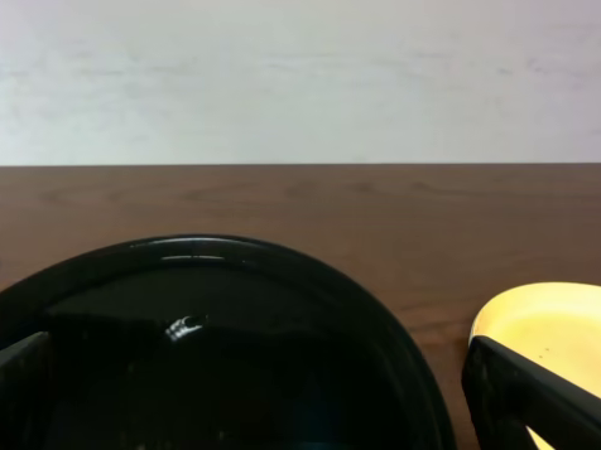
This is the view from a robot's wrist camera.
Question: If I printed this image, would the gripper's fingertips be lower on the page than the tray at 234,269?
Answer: Yes.

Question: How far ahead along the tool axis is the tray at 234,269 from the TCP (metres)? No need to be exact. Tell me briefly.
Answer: Still 0.26 m.

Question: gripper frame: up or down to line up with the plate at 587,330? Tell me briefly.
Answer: It's down.

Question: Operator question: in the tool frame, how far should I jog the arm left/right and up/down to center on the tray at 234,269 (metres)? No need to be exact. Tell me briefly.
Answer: Shift 0.02 m left and 0.13 m down.

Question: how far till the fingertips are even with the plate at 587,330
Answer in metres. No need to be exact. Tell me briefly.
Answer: Looks like 0.18 m.

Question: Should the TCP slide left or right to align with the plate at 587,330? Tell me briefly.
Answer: Right!

